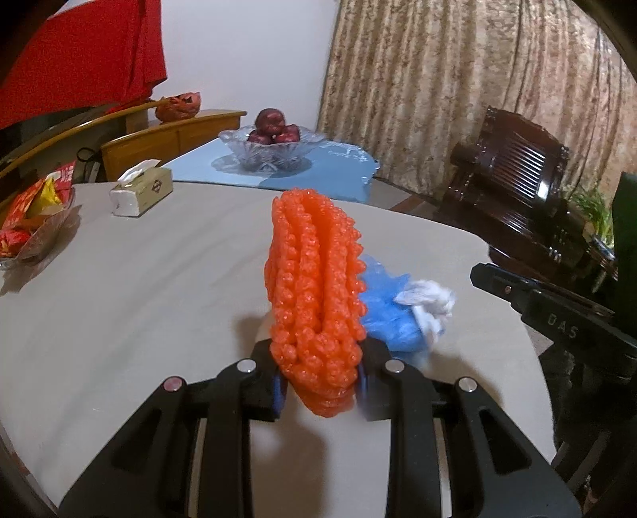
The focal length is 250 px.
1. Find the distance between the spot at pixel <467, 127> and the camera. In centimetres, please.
146 cm
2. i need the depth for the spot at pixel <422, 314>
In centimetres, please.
21 cm
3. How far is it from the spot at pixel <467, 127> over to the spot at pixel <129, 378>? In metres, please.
2.20 m
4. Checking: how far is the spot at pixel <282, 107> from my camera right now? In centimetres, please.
183 cm
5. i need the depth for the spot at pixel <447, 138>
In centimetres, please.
164 cm
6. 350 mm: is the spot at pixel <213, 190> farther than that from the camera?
yes
